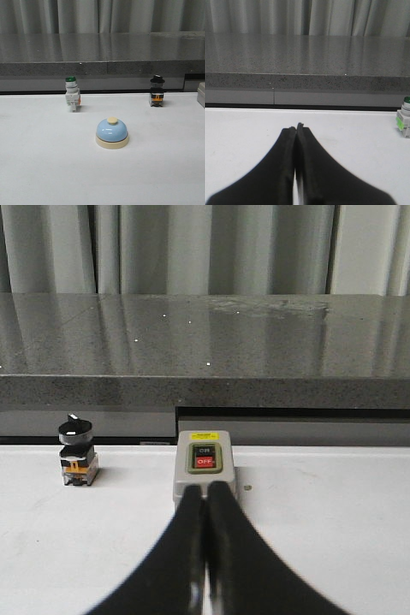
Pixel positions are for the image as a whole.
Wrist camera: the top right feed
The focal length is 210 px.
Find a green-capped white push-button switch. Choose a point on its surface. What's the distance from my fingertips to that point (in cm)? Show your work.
Where the fingertips would meet: pixel (294, 153), depth ≈ 11.6 cm
Green-capped white push-button switch: pixel (408, 122), depth ≈ 42.1 cm
Forward = object depth - fingertip depth = 42.1 - 11.6 = 30.5 cm
Right of the fingertips ≈ 22.5 cm
Down from the fingertips ≈ 2.4 cm
Total distance = sqrt(forward^2 + right^2 + down^2) = sqrt(30.5^2 + 22.5^2 + 2.4^2) = 38.0 cm
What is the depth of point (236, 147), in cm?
39.2
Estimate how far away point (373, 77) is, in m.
0.496
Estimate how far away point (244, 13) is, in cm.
102.1
